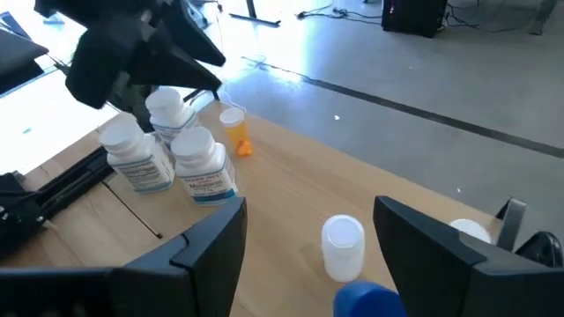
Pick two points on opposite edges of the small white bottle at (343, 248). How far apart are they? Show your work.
True span ~ 3.3 cm
Endpoints: (321, 248), (365, 248)
Apparent span = 365 - 321 = 44 px
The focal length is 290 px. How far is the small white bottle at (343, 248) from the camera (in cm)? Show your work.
Depth = focal length * true span / apparent span = 290 * 3.3 / 44 = 21.8 cm
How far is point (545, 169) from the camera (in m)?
1.385
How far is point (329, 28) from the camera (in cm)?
273.4
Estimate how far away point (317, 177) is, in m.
0.324
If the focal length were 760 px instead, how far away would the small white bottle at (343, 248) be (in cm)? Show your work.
Depth = focal length * true span / apparent span = 760 * 3.3 / 44 = 57.0 cm
